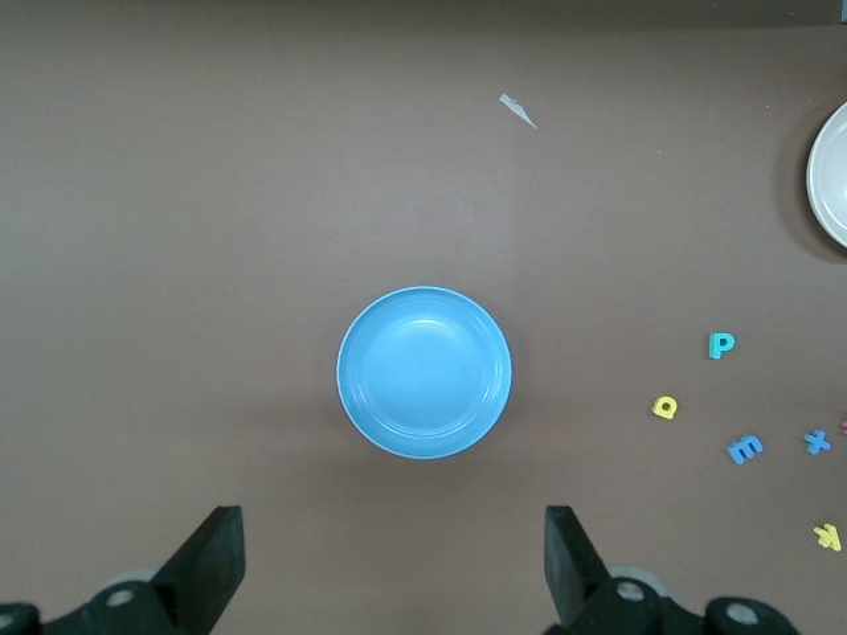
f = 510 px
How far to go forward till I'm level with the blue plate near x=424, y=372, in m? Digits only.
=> 0.432
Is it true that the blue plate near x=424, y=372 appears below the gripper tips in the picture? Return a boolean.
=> false
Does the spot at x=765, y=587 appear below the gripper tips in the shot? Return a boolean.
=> true
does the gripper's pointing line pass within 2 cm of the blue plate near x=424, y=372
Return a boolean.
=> false
